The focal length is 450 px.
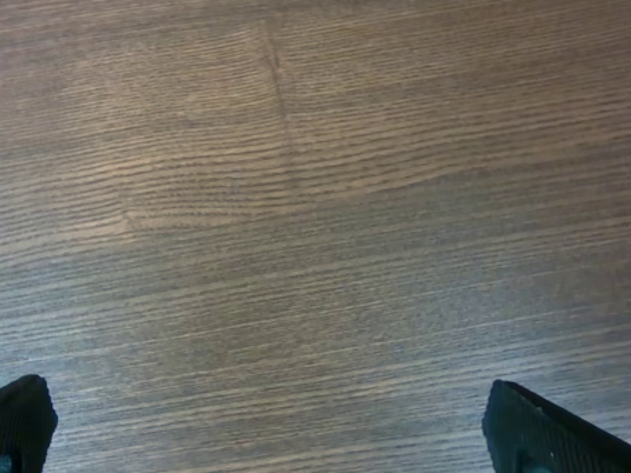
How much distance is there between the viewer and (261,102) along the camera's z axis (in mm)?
206

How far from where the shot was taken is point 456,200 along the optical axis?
0.20m

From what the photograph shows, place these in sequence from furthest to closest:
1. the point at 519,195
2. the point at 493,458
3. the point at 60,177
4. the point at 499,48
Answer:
the point at 499,48, the point at 519,195, the point at 60,177, the point at 493,458

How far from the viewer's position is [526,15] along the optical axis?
0.24 meters

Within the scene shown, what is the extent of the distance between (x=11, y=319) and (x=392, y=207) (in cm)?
16.3

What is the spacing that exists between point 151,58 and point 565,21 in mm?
209

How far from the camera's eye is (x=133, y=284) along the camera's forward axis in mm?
174

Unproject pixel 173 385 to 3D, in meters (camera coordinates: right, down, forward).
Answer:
(-0.054, 0.057, 0.165)

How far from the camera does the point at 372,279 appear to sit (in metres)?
0.19

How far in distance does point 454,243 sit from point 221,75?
13.1 centimetres

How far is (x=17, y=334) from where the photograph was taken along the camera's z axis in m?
0.16

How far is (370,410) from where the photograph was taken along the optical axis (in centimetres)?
17.1

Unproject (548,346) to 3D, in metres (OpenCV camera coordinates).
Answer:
(0.092, 0.044, 0.187)

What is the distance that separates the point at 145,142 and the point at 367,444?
154 mm

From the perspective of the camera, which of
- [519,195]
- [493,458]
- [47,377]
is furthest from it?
[519,195]

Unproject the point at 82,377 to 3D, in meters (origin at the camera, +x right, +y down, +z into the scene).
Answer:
(-0.089, 0.054, 0.161)

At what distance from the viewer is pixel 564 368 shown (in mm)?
185

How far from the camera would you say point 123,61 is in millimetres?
205

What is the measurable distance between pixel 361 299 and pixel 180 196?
0.09m

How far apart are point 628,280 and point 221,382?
6.80 inches

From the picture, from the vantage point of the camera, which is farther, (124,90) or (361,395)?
(124,90)

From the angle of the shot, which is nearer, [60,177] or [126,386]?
[126,386]

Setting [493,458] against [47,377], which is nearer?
[493,458]
